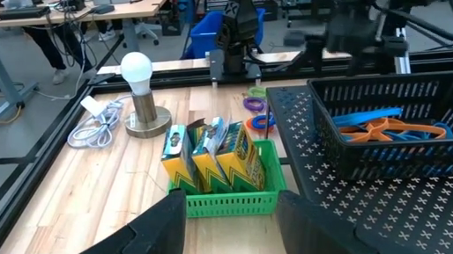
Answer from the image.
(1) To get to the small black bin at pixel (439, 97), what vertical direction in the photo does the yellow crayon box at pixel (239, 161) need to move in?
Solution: Up.
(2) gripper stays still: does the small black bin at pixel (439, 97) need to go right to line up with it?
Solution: No.
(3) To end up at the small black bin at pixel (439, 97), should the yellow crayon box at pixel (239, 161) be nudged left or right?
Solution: Right.
